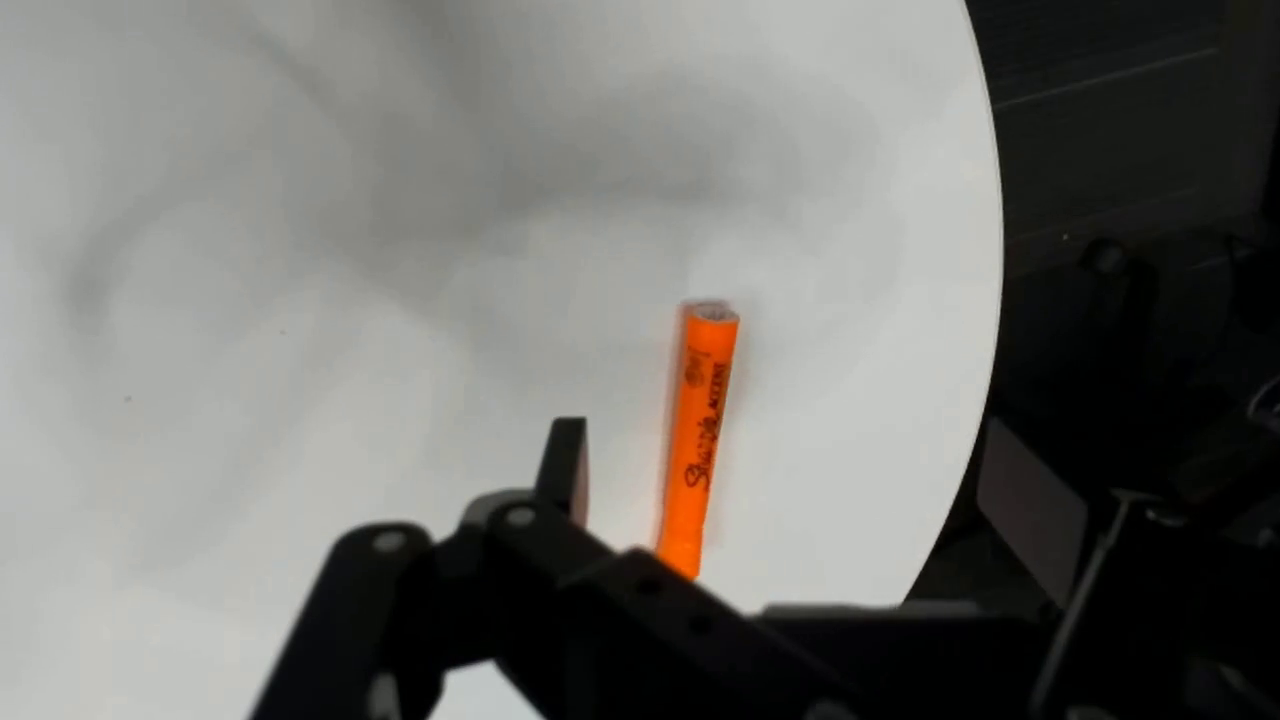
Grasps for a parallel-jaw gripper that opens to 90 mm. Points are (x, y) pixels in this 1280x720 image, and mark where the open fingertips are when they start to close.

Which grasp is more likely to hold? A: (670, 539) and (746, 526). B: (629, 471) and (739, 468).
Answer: B

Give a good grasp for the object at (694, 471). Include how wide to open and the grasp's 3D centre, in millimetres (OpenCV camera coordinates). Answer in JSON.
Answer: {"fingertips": [[641, 439], [737, 438]], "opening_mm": 38, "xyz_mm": [17, 29, 280]}

